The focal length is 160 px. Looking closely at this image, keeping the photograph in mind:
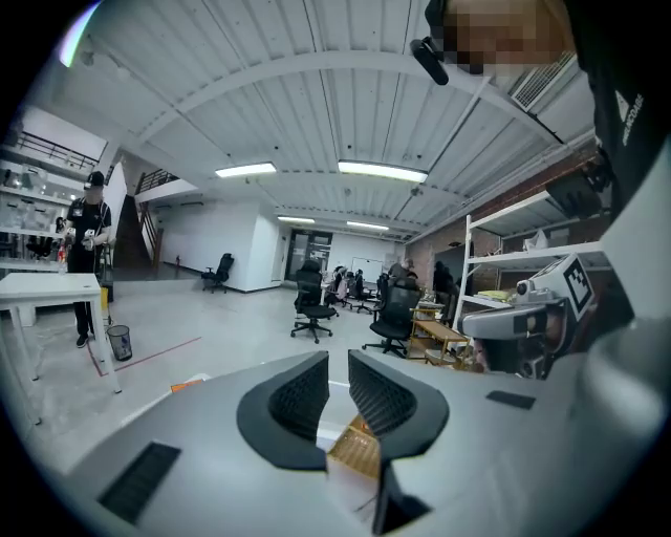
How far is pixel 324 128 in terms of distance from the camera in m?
1.64

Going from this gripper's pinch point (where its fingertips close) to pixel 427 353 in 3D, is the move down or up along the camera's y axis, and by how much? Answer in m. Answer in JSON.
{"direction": "down", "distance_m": 0.711}

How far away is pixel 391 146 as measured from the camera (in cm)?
177.3

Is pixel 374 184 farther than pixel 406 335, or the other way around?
pixel 374 184

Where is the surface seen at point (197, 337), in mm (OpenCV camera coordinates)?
(-1728, 809, 1474)

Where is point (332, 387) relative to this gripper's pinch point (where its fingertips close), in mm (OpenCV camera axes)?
(-57, 1037, 1174)

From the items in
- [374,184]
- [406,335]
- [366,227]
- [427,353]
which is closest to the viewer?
[427,353]

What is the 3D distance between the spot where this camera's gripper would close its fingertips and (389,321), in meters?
2.31

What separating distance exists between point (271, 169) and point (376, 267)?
3.90 m

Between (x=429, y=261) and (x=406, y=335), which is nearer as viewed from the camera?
(x=406, y=335)

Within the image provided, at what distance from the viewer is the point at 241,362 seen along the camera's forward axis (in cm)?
134.7

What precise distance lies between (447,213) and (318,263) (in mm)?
3095

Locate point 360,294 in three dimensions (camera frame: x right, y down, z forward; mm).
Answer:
(611, 629, 4305)

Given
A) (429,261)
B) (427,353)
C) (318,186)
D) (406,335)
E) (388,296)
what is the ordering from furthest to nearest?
(429,261)
(318,186)
(388,296)
(406,335)
(427,353)

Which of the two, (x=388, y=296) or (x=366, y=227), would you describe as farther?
(x=366, y=227)

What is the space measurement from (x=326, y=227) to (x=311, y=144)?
2.96 meters

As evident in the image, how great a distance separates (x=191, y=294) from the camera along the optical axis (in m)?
2.88

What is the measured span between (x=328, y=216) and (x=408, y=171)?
10.274ft

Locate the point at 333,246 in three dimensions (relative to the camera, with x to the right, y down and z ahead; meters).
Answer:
(-0.129, -0.768, 4.865)

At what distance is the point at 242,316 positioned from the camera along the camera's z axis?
253.9cm

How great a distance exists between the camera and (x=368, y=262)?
4890 millimetres

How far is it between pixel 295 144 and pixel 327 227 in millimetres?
2966

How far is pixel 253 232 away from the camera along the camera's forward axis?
13.288ft

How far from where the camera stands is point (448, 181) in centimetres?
217.2

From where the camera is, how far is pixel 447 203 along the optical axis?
2.87m

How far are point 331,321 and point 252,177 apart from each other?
11.631ft

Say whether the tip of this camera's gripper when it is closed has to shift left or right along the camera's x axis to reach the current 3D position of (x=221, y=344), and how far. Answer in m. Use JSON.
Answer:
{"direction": "left", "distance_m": 1.396}
